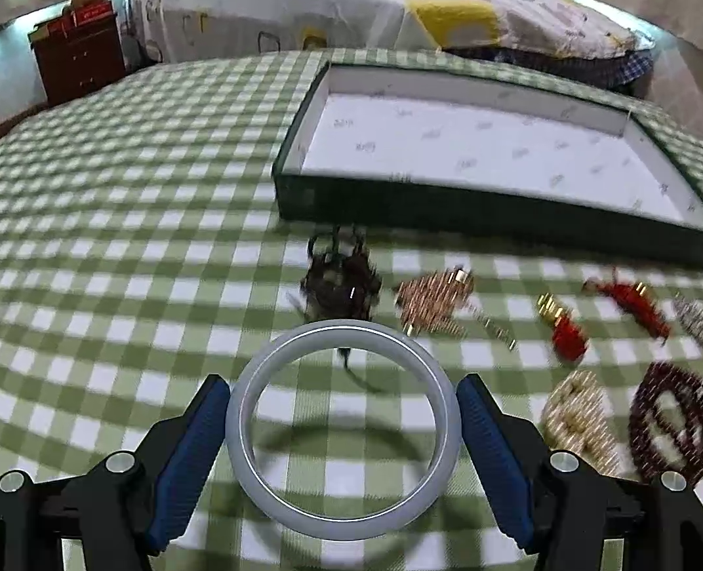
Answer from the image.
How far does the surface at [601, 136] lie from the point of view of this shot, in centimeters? I'd estimate 34.8 cm.
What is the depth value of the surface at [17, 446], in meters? Looks like 0.130 m.
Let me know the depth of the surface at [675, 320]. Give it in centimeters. It's about 19.1 cm away.
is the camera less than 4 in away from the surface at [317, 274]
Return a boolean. false
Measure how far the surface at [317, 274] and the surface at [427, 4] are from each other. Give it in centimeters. approx 55.7 cm
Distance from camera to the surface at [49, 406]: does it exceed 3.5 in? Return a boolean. true
